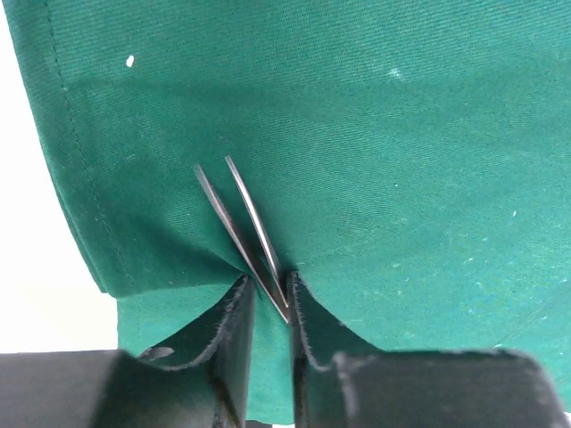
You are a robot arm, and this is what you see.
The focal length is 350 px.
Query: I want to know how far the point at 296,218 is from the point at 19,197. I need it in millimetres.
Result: Roughly 89 mm.
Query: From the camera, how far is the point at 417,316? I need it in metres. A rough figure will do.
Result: Roughly 0.18 m.
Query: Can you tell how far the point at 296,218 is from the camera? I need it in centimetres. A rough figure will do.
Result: Roughly 12 cm.
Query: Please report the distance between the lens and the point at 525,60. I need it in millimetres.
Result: Roughly 90 mm.
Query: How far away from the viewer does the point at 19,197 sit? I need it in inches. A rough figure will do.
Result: Roughly 4 in.
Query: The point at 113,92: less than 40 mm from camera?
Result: No.
